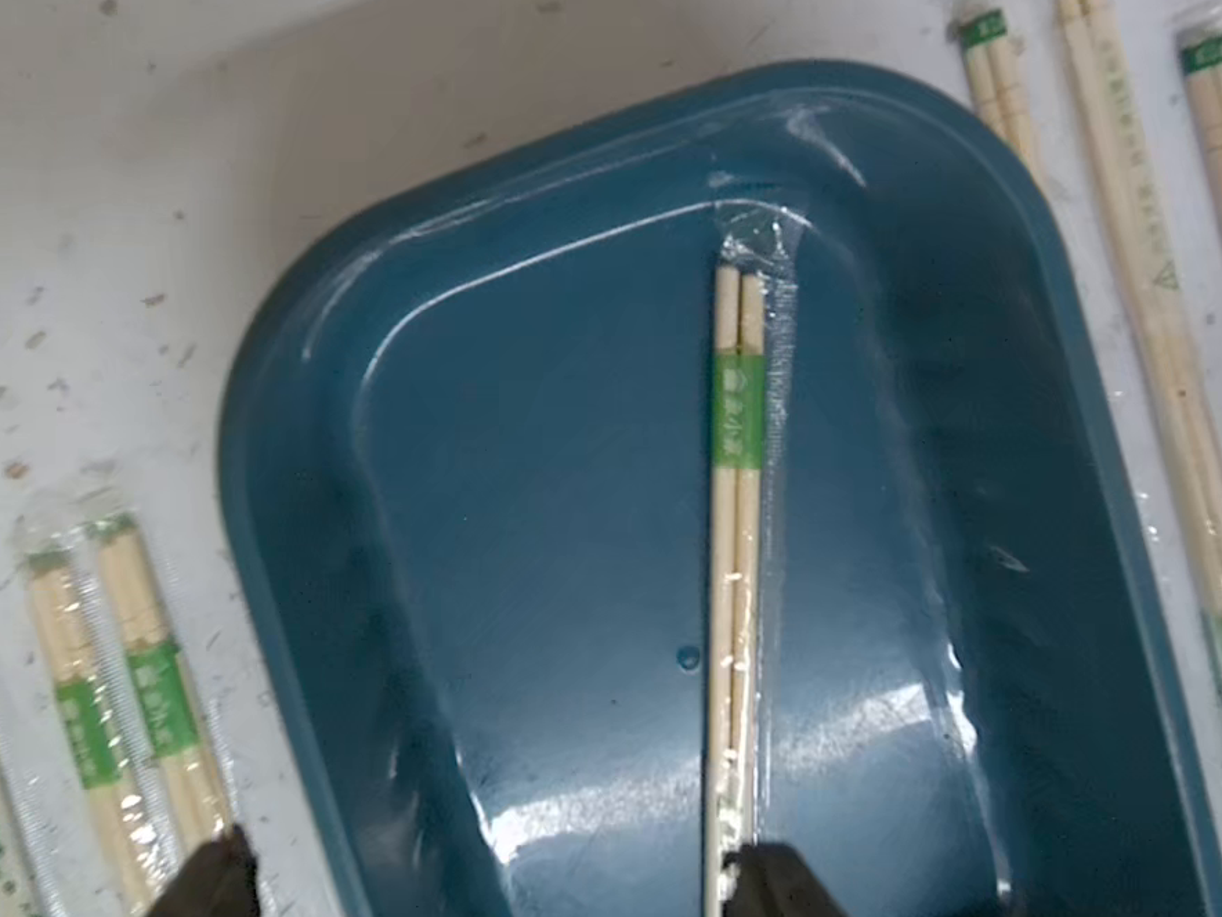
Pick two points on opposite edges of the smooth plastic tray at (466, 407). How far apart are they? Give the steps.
Real span ≈ 16.6 cm
Edge pixels: (316, 819), (1151, 586)
Span in the image = √((1151 - 316)² + (819 - 586)²) = 867 px
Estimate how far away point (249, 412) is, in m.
0.171
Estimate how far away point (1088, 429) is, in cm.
17.4
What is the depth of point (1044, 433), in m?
0.187
